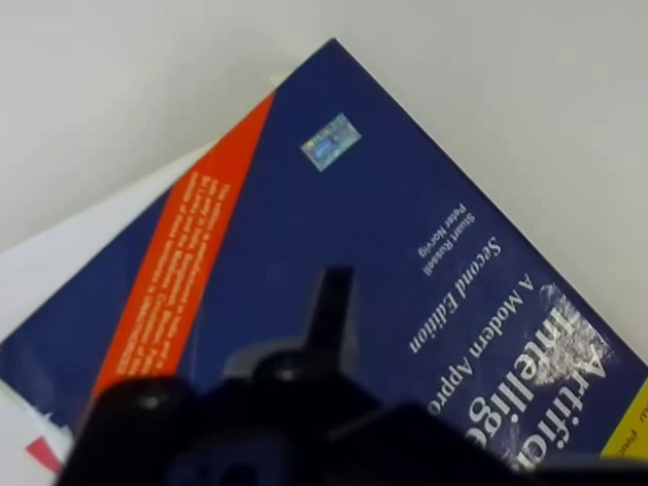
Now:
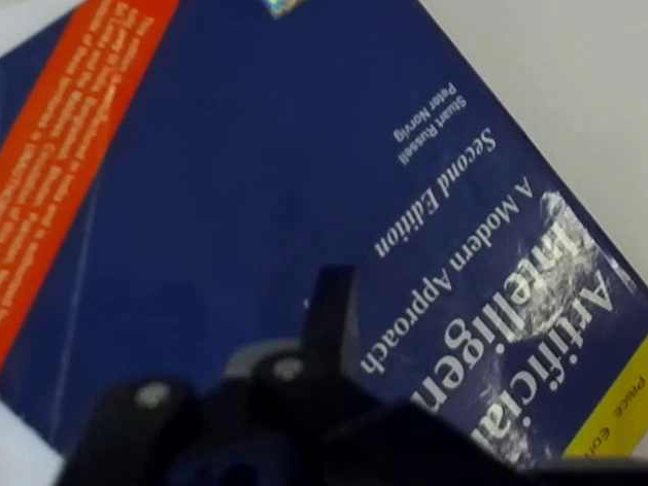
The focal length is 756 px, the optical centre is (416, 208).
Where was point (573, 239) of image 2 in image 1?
[568, 320]
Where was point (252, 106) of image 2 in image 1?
[308, 244]
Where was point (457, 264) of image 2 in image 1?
[476, 351]
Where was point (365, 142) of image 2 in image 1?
[395, 261]
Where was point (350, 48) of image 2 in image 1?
[380, 187]
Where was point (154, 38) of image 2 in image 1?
[231, 201]
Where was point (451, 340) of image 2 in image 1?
[475, 415]
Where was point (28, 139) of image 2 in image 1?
[146, 292]
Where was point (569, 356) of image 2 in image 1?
[571, 419]
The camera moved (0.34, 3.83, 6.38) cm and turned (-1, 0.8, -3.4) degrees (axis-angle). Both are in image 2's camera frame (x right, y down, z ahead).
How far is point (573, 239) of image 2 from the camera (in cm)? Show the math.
In image 1: (568, 320)
Lens distortion: small
Corrected for the turn = (568, 320) rotated by (1, -0.8, 3.4) degrees = (550, 315)
Disparity in y = 315 − 239 = 76 px
Pixels from centre = 315 − 208 = 107 px
Depth = (focal length × move down − pixels from centre × move ahead) / disparity = (756 × 3.83 − 107 × 6.38) / 76 = (2895.48 − 682.66) / 76 = 2212.82 / 76 = 29.1 cm
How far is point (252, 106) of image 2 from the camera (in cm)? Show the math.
In image 1: (308, 244)
Lens distortion: small
Corrected for the turn = (308, 244) rotated by (1, -0.8, 3.4) degrees = (296, 224)
Disparity in y = 224 − 106 = 118 px
Pixels from centre = 224 − 208 = 16 px
Depth = (focal length × move down − pixels from centre × move ahead) / disparity = (756 × 3.83 − 16 × 6.38) / 118 = (2895.48 − 102.08) / 118 = 2793.4 / 118 = 23.7 cm
